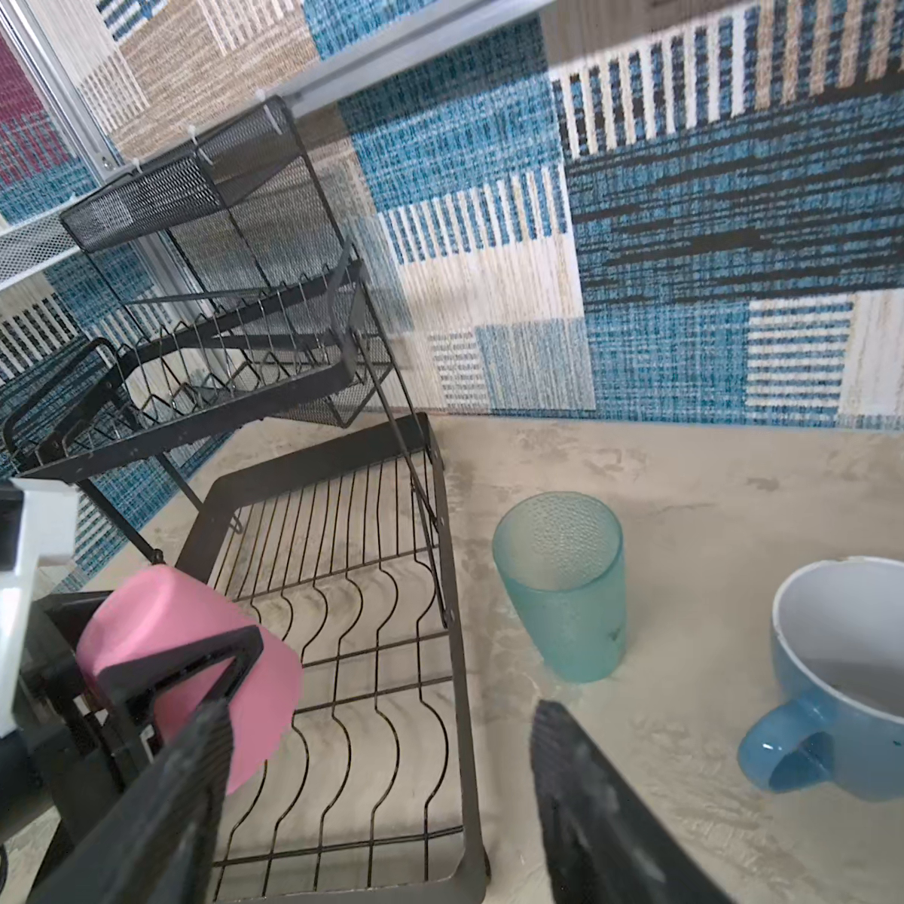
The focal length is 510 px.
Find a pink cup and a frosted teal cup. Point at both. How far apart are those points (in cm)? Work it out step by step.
Pink cup: at (165, 610), depth: about 24.3 cm
Frosted teal cup: at (587, 588), depth: about 29.4 cm
Gap in the image plane: about 22.2 cm
Depth gap = 29.4 - 24.3 = 5.1 cm
Total distance = sqrt(gap in the image plane^2 + depth gap^2) = sqrt(22.2^2 + 5.1^2) = 22.8 cm
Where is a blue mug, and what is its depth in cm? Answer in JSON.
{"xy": [903, 667], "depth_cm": 27.2}
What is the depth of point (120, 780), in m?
0.208
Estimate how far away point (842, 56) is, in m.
0.338
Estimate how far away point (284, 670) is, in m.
0.286
